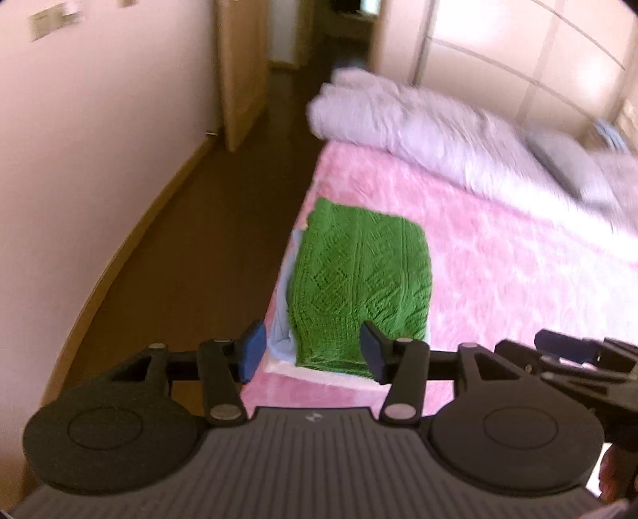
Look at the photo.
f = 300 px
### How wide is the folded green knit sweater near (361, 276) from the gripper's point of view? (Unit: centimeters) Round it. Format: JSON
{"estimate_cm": 22}

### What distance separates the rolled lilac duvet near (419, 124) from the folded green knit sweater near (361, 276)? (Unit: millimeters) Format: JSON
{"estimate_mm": 603}

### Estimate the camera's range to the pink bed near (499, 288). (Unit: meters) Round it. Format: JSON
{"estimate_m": 0.58}

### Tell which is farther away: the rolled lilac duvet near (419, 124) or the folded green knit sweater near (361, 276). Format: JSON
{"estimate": "rolled lilac duvet"}

